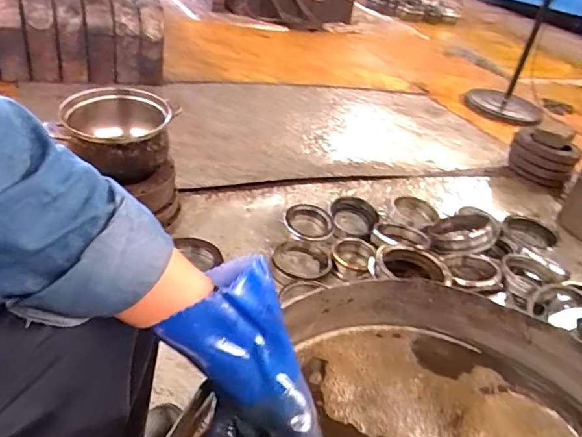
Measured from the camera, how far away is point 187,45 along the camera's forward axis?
232.3 centimetres

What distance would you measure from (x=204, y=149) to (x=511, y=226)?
3.036 ft

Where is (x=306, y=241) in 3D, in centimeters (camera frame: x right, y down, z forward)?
(3.8, 5.6, 113.4)

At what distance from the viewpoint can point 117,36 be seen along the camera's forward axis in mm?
1682

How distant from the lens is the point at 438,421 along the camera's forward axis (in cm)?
53.1

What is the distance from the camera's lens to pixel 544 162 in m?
1.458

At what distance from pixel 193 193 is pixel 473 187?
2.735 ft

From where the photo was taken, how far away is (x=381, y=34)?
2691mm

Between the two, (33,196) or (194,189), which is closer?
(33,196)

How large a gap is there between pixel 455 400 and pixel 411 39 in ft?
8.357

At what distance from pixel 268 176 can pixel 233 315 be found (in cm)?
95.9

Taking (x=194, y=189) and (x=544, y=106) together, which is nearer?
(x=194, y=189)

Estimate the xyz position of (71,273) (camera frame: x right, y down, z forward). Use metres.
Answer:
(-0.150, 0.037, 0.332)

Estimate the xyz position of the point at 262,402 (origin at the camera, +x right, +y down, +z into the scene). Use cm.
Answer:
(-2.4, 15.3, 39.8)

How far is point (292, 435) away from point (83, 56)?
1.585m

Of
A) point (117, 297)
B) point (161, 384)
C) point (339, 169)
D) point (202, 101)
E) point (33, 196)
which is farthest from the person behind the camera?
point (202, 101)

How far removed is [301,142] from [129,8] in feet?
2.491

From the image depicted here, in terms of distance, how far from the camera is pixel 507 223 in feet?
4.239

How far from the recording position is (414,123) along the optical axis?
1.792 meters

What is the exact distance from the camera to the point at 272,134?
1.644m

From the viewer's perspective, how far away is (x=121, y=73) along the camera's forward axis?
1.720m

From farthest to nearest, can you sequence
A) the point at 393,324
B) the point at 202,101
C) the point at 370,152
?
1. the point at 202,101
2. the point at 370,152
3. the point at 393,324
